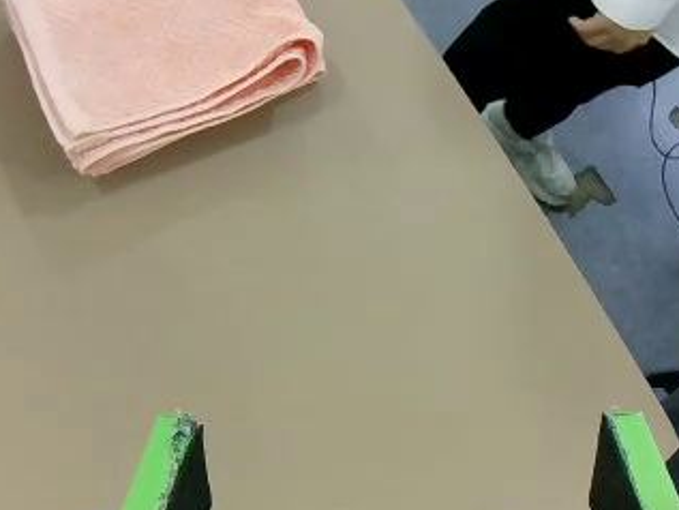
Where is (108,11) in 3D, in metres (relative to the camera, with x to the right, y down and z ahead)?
(-0.204, -0.211, 0.637)

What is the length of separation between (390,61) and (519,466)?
0.409 m

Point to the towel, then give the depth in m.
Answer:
(159, 37), 0.643 m

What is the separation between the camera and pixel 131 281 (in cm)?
62.6

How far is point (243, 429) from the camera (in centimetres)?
61.3

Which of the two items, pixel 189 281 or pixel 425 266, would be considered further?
pixel 425 266

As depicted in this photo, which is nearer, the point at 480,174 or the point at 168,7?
the point at 168,7

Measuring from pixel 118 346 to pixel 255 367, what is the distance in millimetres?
113

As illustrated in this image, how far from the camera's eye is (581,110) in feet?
6.374

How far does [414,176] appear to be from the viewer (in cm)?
72.5

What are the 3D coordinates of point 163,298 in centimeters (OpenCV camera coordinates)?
(-14.5, 3.6, 63.0)

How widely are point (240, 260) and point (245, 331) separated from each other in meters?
0.061

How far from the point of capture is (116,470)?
57.7 cm

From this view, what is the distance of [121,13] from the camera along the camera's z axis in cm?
64.1

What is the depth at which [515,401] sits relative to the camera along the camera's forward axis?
0.682 metres

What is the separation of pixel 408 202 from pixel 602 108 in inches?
56.96

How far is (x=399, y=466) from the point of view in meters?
0.637

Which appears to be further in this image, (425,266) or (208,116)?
(425,266)
